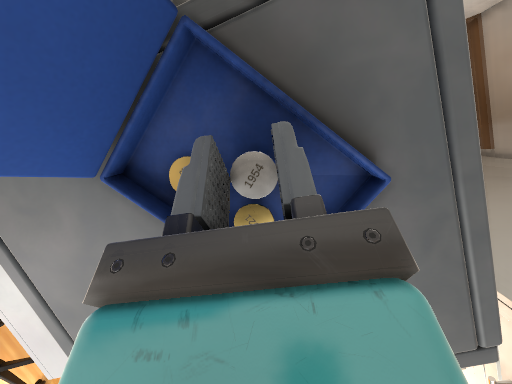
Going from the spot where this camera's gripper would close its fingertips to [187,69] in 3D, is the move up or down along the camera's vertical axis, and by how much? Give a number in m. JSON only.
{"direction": "up", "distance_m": 0.060}

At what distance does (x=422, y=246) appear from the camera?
170 mm

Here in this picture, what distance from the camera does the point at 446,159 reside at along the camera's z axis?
0.499 feet

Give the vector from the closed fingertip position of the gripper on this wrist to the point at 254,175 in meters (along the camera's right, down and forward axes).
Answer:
(0.004, 0.012, 0.012)

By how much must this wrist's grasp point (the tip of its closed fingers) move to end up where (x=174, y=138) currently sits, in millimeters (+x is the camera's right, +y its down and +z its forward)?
(-55, -17, 28)

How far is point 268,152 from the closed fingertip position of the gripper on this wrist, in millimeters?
30

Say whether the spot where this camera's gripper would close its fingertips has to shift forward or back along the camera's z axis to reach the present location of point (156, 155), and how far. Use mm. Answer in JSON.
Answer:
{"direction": "forward", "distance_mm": 33}

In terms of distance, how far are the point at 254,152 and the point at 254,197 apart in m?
0.030

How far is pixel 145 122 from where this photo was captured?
0.497 feet

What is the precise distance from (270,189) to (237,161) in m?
0.029

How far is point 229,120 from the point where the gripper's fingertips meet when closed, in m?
0.038

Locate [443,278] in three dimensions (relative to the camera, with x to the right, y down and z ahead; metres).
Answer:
(0.153, 0.071, 0.176)

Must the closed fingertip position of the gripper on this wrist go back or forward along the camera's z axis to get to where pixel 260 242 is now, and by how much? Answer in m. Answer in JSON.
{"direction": "back", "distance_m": 0.064}

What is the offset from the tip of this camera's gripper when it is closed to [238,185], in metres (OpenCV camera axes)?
(-0.007, 0.018, 0.015)

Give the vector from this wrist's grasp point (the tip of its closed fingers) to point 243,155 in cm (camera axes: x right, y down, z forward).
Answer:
(-0.3, -0.1, 0.9)

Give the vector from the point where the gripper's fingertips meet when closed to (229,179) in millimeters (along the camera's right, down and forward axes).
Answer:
(-13, 14, 11)

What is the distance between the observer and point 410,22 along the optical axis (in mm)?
133

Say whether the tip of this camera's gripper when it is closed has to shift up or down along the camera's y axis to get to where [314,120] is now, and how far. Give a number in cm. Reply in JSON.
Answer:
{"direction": "up", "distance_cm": 2.1}

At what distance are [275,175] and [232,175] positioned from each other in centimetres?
2.8

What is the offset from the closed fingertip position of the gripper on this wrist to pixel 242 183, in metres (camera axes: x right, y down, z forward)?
(-0.004, 0.017, 0.014)
